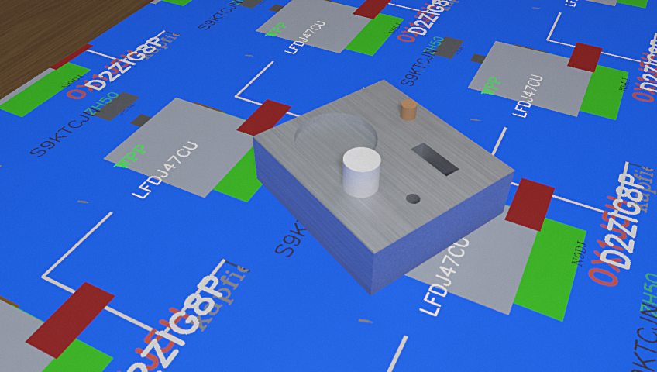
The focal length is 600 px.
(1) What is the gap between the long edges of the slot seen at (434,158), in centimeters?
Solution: about 1.0 centimeters
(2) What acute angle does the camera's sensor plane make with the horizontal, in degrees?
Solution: about 47°
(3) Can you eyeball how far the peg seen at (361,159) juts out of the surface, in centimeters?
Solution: about 1.8 centimeters
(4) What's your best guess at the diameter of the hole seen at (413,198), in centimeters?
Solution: about 0.8 centimeters
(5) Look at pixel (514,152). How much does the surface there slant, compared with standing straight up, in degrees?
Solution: about 90°
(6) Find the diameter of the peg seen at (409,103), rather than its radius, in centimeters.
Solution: about 1.0 centimeters
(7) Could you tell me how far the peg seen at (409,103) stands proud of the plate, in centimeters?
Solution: about 0.9 centimeters
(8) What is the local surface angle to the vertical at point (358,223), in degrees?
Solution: about 90°
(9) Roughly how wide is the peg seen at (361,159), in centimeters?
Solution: about 2.0 centimeters
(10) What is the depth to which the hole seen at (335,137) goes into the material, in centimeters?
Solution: about 0.5 centimeters
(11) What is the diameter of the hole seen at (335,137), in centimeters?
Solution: about 4.9 centimeters
